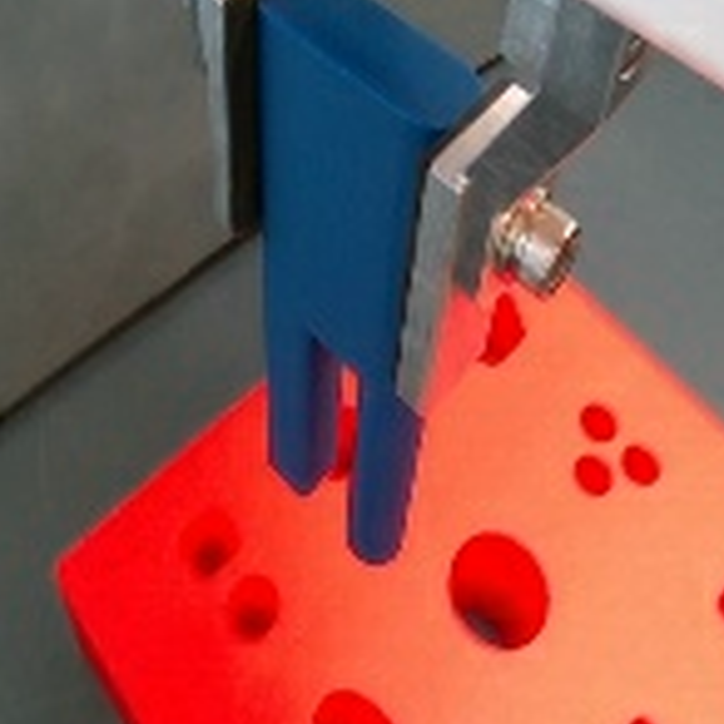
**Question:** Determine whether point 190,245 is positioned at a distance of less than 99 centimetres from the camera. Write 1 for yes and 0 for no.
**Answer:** 1

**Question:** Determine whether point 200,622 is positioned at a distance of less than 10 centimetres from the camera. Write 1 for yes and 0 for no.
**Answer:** 0

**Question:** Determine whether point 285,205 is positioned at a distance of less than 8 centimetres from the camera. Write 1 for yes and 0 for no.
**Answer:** 0

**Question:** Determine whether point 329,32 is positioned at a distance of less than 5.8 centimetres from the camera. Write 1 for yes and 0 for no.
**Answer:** 0

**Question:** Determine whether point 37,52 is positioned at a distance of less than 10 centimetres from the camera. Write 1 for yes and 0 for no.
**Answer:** 0

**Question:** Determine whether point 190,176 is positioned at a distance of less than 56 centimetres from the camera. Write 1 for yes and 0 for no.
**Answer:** 1

